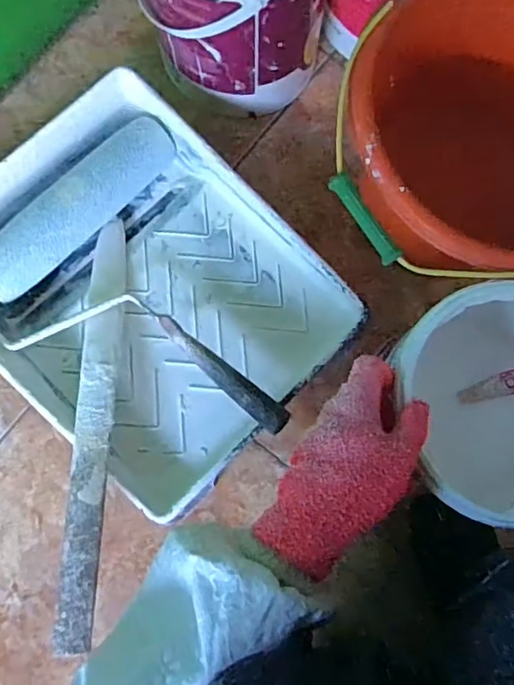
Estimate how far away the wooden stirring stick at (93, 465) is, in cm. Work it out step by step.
Edges: (114, 219), (71, 656)
Actual span ≈ 39.6 cm
Span in the image = √((114 - 71)² + (656 - 219)²) = 439 px
Focal length ≈ 540 px
Distance from the camera = focal length × actual span / span in the image = 540 × 39.6 / 439 = 48.7 cm
